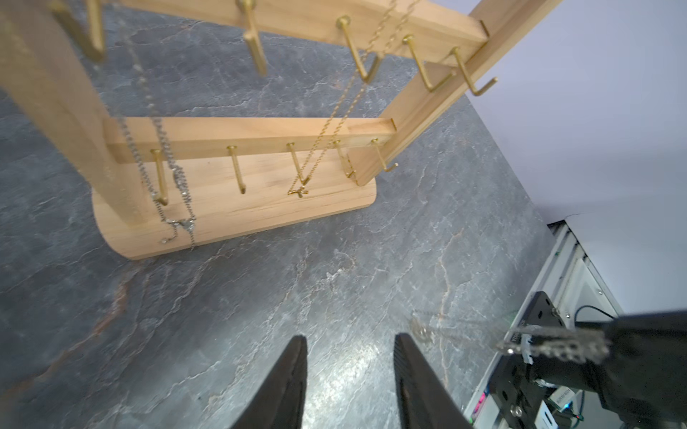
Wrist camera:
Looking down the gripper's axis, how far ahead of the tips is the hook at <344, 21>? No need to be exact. 3 inches
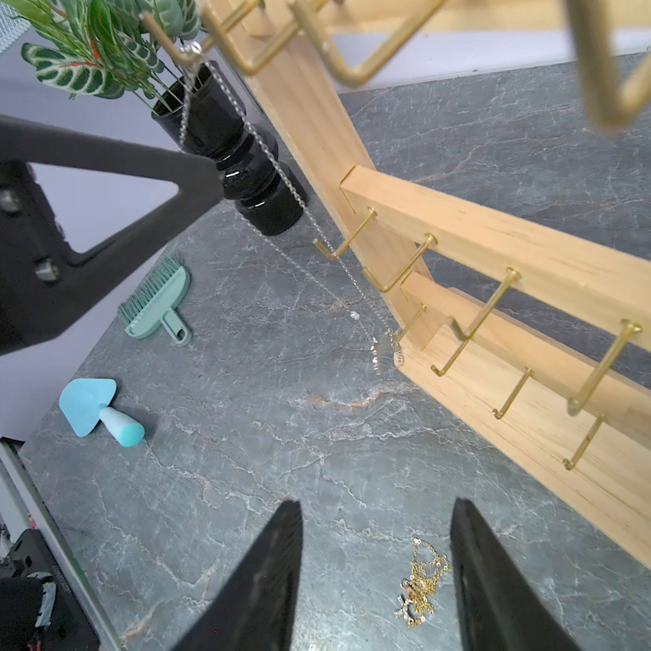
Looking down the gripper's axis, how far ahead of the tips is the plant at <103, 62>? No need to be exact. 13 inches
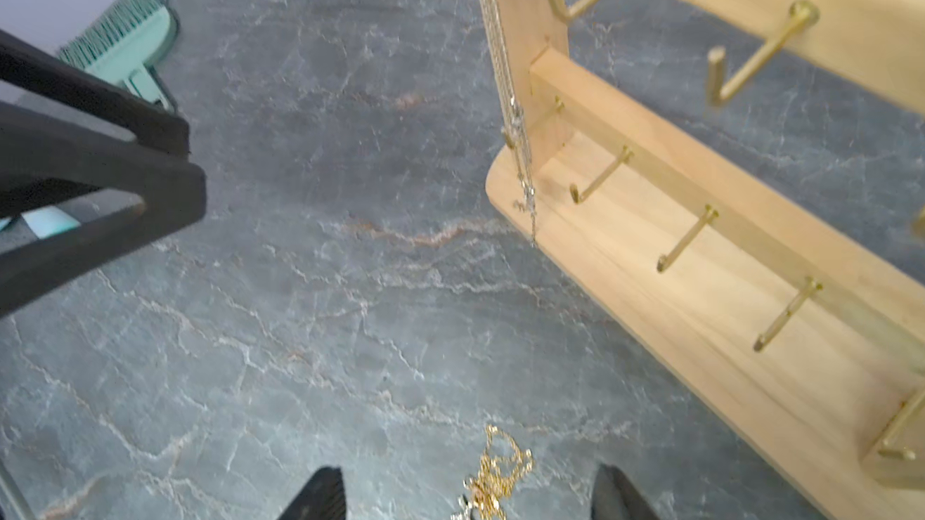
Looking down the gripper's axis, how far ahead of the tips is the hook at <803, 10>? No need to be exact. 2 inches
